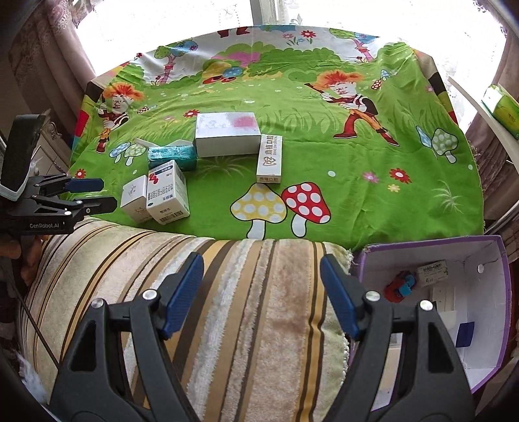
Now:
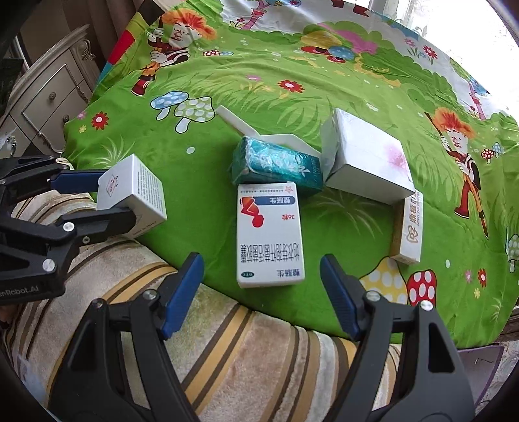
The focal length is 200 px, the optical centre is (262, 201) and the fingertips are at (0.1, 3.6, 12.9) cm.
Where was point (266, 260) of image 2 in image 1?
[158, 195]
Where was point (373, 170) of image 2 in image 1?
[220, 134]
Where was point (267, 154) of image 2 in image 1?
[159, 151]
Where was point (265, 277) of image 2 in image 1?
[157, 202]
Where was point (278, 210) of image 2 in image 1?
[165, 173]
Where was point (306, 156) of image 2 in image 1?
[184, 146]
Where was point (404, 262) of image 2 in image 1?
[270, 182]
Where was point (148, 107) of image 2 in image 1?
[108, 158]
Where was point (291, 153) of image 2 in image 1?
[174, 147]
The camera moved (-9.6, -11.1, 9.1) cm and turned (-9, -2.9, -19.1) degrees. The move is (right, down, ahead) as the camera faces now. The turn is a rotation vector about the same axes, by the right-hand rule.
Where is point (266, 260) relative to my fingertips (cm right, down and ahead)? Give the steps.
In image 1: (158, 195)
Lens distortion: large, but it mostly cancels out here
Corrected for the turn = (158, 195) rotated by (9, 2.9, 19.1) degrees = (180, 132)
Shift in y = 132 - 260 = -128 px
Pixels from centre = 132 - 201 = -69 px
Depth = (focal length * move down - pixels from centre * move ahead) / shift = (200 * (-11.1) - (-69) * 9.1) / (-128) = (-2220 - (-627.9)) / (-128) = -1592.1 / (-128) = 12.4 cm
Right of the camera = (x - centre x) * depth / focal length = (266 - 262) * 12.4 / 200 = 0.2 cm
Down from the camera = (y - centre y) * depth / focal length = (260 - 201) * 12.4 / 200 = 3.7 cm
Offset = (right, down, depth) - fingertips = (0.2, 3.7, 12.4) - (0.1, 3.6, 12.9) = (0.1, 0.1, -0.5) cm
If I closed now, would that point be between the fingertips? yes
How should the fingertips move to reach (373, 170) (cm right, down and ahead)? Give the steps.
In image 1: (220, 134)
Lens distortion: too large to triangulate
Depth ~ 13.7 cm
Right of the camera ~ 8.7 cm
Down from the camera ~ -2.5 cm
Offset = (right, down, depth) - fingertips = (8.7, -2.5, 13.7) - (0.1, 3.6, 12.9) = (8.6, -6.1, 0.8) cm
If I closed now, would that point be between the fingertips? no
